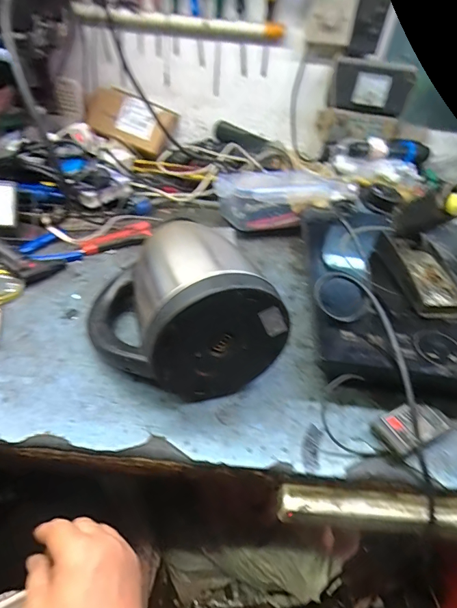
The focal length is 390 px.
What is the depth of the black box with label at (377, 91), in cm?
81.9
